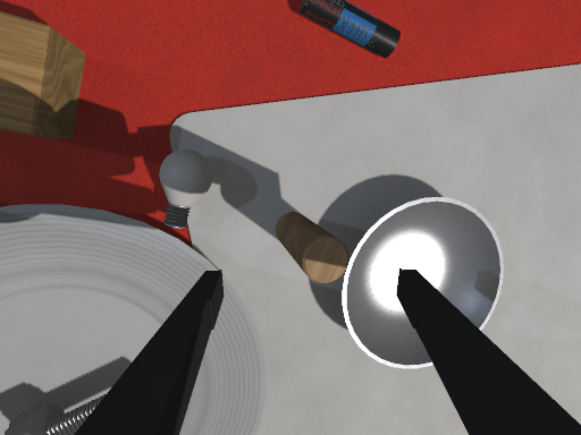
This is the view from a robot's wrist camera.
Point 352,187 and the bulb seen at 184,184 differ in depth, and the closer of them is the bulb seen at 184,184.
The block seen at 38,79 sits 0.16 m from the camera.
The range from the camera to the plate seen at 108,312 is 0.23 m.
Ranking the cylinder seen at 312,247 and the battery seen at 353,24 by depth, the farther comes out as the battery.
